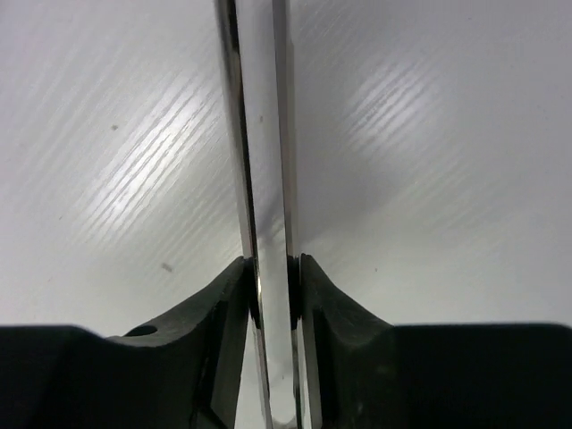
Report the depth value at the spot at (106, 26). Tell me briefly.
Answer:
Looks like 12 cm.
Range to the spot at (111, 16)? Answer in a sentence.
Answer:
The depth is 12 cm.
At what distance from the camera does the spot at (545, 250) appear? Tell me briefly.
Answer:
About 17 cm.
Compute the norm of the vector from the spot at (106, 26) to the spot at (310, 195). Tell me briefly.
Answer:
10 cm
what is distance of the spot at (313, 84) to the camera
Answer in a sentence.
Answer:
That's 14 cm.
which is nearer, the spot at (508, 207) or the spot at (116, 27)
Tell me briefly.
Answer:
The spot at (116, 27), I think.
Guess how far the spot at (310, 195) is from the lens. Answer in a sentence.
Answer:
It's about 15 cm away.
